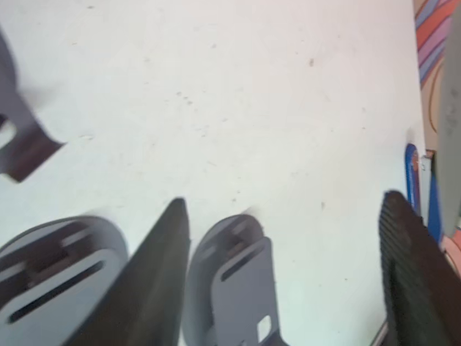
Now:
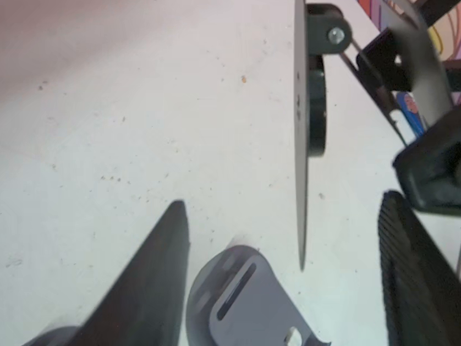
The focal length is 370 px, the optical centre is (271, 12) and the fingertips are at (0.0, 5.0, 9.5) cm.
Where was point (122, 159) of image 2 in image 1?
[200, 84]
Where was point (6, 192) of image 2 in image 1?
[103, 63]
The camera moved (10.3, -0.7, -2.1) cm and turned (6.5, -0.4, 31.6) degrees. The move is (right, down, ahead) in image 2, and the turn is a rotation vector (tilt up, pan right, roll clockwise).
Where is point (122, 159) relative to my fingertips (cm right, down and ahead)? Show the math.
In image 1: (200, 84)
Lens distortion: small
Corrected for the turn = (200, 84) rotated by (-6.5, 0.4, -31.6) degrees = (262, 154)
Shift in x = 262 - 122 = 140 px
Pixels from centre = 262 - 271 = -9 px
Depth = (focal length * move right - pixels from centre * move ahead) / shift = (370 * 10.3 - (-9) * (-2.1)) / 140 = (3811 - 18.9) / 140 = 3792.1 / 140 = 27.1 cm
Right of the camera ~ -10.9 cm
Down from the camera ~ 10.1 cm
From the fingertips = (right, down, depth) - fingertips = (-10.9, 10.1, 27.1) - (0.0, 5.0, 9.5) = (-10.9, 5.1, 17.6) cm
If I closed now, would that point be between the fingertips? no
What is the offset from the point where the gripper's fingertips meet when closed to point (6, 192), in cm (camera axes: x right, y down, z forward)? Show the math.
In image 1: (103, 63)
Lens distortion: small
Corrected for the turn = (103, 63) rotated by (-6.5, 0.4, -31.6) degrees = (165, 188)
Shift in x = 165 - 6 = 159 px
Pixels from centre = 165 - 271 = -106 px
Depth = (focal length * move right - pixels from centre * move ahead) / shift = (370 * 10.3 - (-106) * (-2.1)) / 159 = (3811 - 222.6) / 159 = 3588.4 / 159 = 22.6 cm
Right of the camera ~ -16.2 cm
Down from the camera ~ 10.3 cm
From the fingertips = (right, down, depth) - fingertips = (-16.2, 10.3, 22.6) - (0.0, 5.0, 9.5) = (-16.2, 5.3, 13.1) cm
If I closed now, would that point be between the fingertips? no
